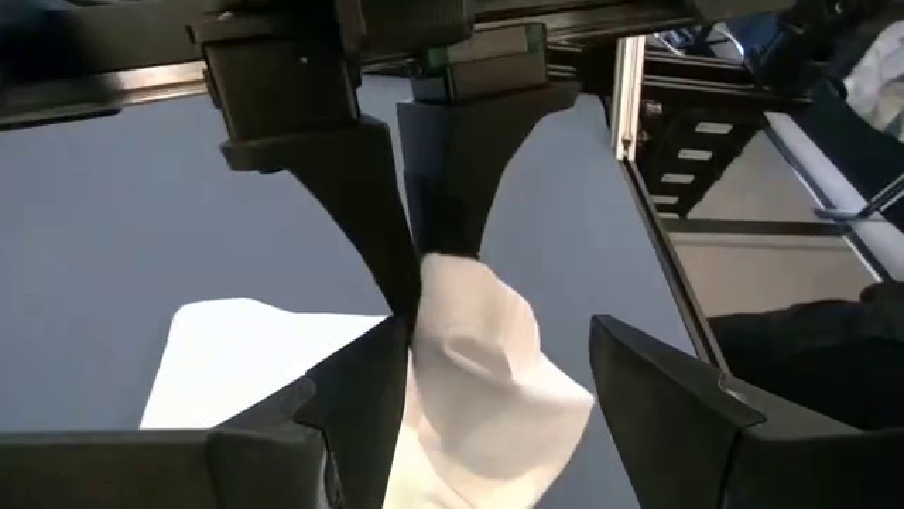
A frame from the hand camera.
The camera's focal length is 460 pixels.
| Camera frame vertical offset sign from the gripper's centerline for the white cloth at (x=469, y=368) | down |
| lateral correction for the white cloth at (x=469, y=368) | 7 mm to the left |
| the white cloth at (x=469, y=368) forward separation from the fingertips along the gripper's axis | 5 mm |
